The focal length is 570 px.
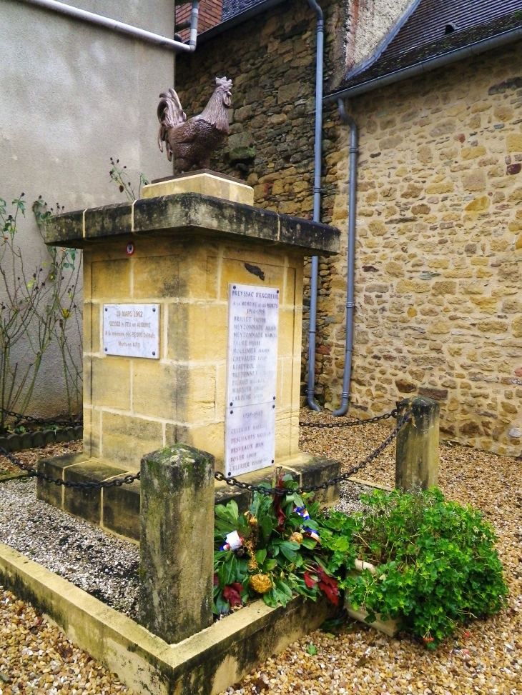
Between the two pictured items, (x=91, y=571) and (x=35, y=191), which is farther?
(x=35, y=191)

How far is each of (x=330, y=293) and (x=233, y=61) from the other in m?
4.34

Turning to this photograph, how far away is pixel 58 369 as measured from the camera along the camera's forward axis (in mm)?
6355

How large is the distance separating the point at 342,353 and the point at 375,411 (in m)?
0.90

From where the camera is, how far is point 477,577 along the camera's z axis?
105 inches

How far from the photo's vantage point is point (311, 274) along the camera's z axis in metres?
8.00

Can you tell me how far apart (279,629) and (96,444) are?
173cm

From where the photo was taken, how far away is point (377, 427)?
7.28 m

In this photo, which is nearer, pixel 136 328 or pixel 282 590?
pixel 282 590

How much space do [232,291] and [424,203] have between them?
4.45 metres

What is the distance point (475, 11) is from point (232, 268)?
617 centimetres

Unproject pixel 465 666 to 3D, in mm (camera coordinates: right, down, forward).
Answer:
(876, 1366, 2434)

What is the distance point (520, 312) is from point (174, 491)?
16.6 ft

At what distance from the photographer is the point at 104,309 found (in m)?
3.46

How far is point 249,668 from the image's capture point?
2.31 metres

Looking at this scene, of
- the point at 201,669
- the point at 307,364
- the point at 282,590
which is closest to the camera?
the point at 201,669

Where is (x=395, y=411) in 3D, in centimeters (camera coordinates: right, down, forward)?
(88, 42, 371)

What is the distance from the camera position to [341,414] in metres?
7.74

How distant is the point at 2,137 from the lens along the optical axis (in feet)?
18.9

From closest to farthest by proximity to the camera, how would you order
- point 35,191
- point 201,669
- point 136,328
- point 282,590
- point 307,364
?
point 201,669 < point 282,590 < point 136,328 < point 35,191 < point 307,364

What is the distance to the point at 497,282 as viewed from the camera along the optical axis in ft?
20.4

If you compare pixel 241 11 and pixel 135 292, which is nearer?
pixel 135 292

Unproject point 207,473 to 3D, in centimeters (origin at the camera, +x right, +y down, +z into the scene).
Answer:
(-21, 49, 221)
